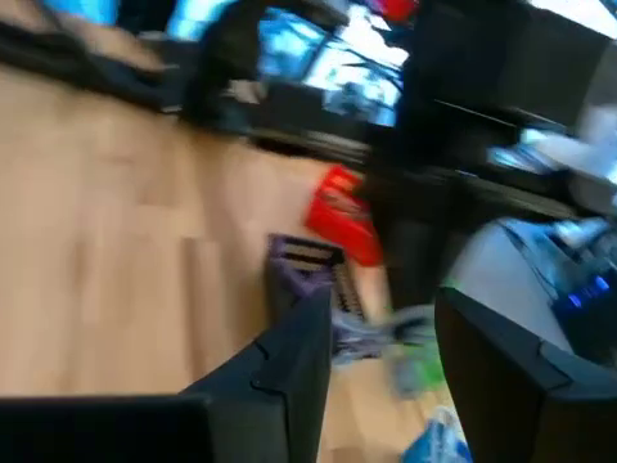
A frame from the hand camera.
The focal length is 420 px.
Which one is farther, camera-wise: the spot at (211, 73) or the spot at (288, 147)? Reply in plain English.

That would be the spot at (288, 147).

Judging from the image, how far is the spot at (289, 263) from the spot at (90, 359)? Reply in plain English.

Just about 0.232 meters.

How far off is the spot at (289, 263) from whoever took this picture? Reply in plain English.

About 0.520 meters from the camera.

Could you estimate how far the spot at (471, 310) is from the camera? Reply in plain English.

0.085 meters from the camera.

